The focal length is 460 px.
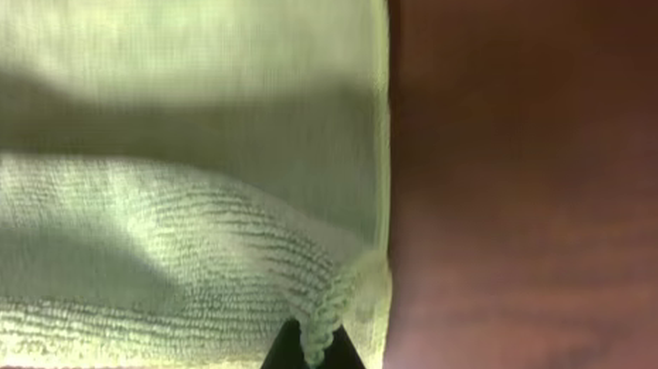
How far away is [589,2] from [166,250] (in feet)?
0.505

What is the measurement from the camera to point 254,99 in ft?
0.525

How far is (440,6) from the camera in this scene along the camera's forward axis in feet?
0.517

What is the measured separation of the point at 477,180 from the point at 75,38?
0.505 feet

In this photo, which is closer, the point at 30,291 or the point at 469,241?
the point at 30,291

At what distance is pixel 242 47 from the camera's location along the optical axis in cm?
16.0

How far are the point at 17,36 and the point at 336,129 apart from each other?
0.128 metres

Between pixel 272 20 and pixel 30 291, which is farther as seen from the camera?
pixel 272 20

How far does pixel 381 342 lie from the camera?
15.8 centimetres

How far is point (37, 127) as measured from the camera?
0.168 meters

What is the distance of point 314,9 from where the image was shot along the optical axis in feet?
0.519

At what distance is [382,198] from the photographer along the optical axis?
0.518ft

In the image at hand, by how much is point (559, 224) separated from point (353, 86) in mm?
82

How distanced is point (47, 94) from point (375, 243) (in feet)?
0.441

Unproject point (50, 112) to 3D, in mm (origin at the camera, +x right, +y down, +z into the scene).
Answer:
(-106, -27, 168)

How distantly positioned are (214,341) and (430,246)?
77 mm

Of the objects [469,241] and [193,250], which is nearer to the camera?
[193,250]

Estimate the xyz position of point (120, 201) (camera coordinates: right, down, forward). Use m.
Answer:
(-0.061, 0.005, 0.131)

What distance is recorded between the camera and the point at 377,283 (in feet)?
0.513

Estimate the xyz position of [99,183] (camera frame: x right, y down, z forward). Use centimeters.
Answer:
(-6.8, 0.0, 13.3)

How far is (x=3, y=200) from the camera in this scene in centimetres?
13.4
